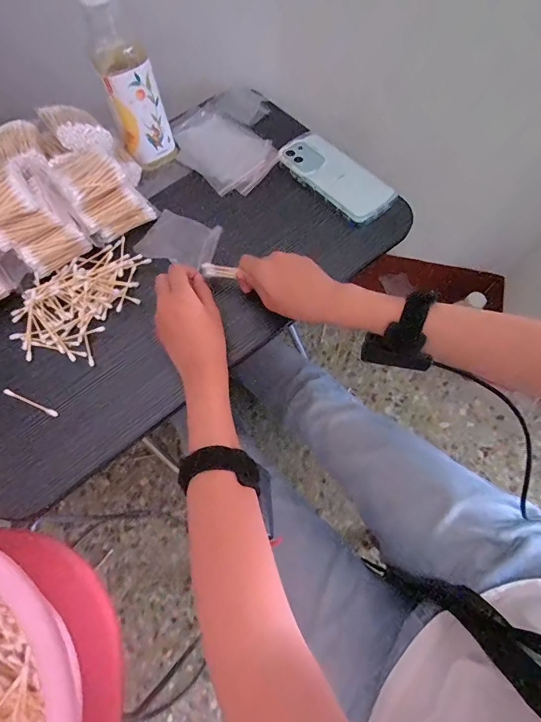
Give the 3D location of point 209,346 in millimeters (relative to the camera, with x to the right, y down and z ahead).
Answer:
(-60, -14, 366)

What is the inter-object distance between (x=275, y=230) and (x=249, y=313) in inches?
5.26

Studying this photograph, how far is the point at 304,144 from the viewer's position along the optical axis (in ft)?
1.670

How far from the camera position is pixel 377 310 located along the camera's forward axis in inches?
13.69

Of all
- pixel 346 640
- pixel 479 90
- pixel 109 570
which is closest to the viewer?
pixel 346 640

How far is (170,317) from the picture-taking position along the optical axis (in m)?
0.362

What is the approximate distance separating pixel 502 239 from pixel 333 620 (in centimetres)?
66.4

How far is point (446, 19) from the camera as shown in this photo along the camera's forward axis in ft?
1.320

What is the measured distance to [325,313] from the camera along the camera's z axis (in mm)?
366

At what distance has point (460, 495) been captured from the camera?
0.447 m

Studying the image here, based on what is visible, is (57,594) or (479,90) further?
(479,90)

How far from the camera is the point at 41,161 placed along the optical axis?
42.0cm

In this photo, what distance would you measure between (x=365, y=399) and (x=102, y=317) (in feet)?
2.145

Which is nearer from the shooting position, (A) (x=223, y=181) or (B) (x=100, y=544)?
(A) (x=223, y=181)

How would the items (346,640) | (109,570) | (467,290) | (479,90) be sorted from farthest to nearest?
1. (467,290)
2. (109,570)
3. (479,90)
4. (346,640)

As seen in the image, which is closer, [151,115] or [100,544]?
[151,115]

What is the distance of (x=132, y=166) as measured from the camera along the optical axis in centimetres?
48.1

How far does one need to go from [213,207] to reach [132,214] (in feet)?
0.349

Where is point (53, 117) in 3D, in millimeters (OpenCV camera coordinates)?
(-257, -289, 439)

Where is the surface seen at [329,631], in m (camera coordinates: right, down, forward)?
(0.064, 0.293, 0.402)

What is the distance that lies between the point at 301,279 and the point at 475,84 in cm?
32.2

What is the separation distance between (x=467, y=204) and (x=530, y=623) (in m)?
0.591

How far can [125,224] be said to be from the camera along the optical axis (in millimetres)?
465
